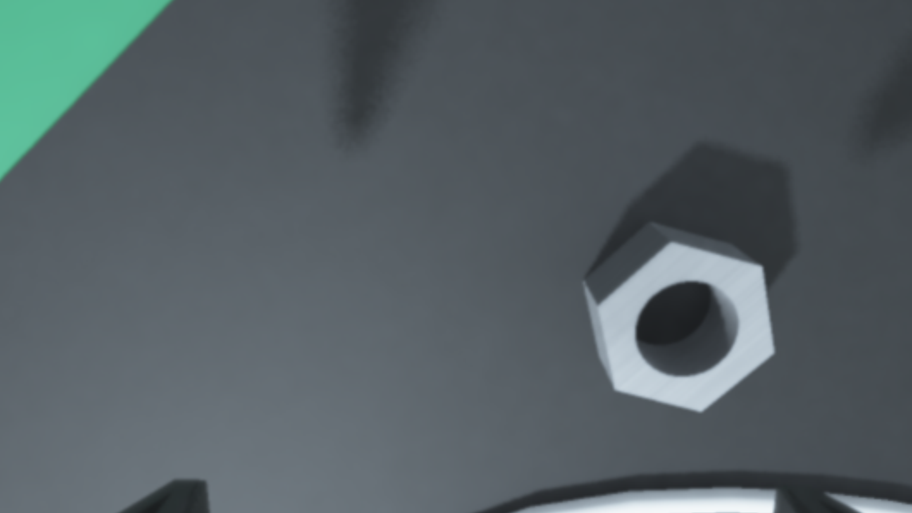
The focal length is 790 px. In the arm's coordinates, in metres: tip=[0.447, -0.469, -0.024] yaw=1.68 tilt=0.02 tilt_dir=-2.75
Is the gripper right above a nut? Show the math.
Nut: pixel (704, 350)
Where the gripper would land: (475, 367)
Offset right in the picture ~ 0.047 m
Offset up in the picture ~ 0.009 m
Picture right, in the arm's axes = (cos(yaw), sin(yaw)) = (cos(1.68), sin(1.68)) = (-0.109, 0.994)
Picture up, in the arm's axes = (-sin(yaw), cos(yaw)) = (-0.994, -0.109)
Move = offset right * picture right + offset up * picture up = 0.047 * (-0.109, 0.994) + 0.009 * (-0.994, -0.109) = (-0.014, 0.046) m
Goal = tip + move = (0.447, -0.469) + (-0.014, 0.046) = (0.433, -0.423) m
Length of the move = sqrt((-0.014)**2 + 0.046**2) = 0.048 m
Lined up (within 0.02 m)? 0.048 >= 0.02, so no
